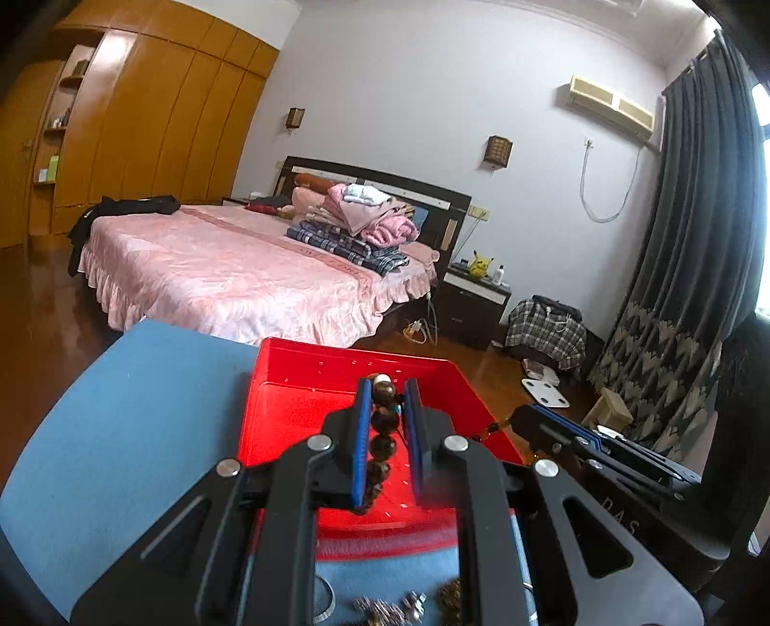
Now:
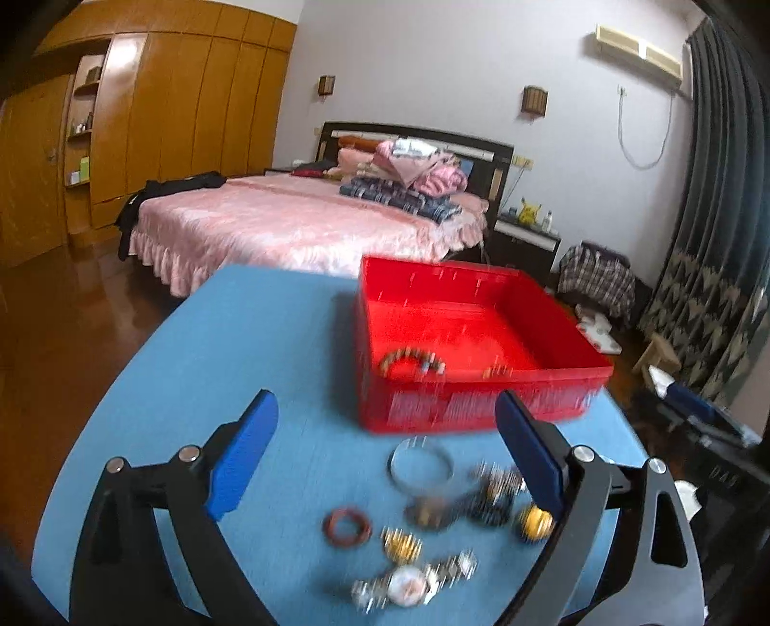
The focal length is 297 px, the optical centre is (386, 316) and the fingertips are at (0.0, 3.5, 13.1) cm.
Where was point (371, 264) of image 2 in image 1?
[273, 350]
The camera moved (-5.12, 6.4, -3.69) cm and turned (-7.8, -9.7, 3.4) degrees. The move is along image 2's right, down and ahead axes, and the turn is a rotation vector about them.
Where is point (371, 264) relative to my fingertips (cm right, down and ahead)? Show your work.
Match in image 1: (273, 350)
Lens distortion: small
With the camera's turn undone = (273, 350) rotated by (7.8, 9.7, -3.4) degrees = (329, 314)
Disparity in y = 314 - 264 = 50 px
Pixels from centre = 314 - 316 = -2 px
Depth = (focal length * move down - pixels from centre * move ahead) / disparity = (297 * 6.4 - (-2) * (-3.69)) / 50 = (1900.8 - 7.38) / 50 = 1893.42 / 50 = 37.9 cm
Right of the camera = (x - centre x) * depth / focal length = (371 - 386) * 37.9 / 297 = -1.9 cm
Down from the camera = (y - centre y) * depth / focal length = (264 - 316) * 37.9 / 297 = -6.6 cm
From the fingertips = (right, down, depth) - fingertips = (-1.9, -6.6, 37.9) - (0.0, 3.5, 13.1) = (-1.9, -10.1, 24.8) cm
Between the fingers? no
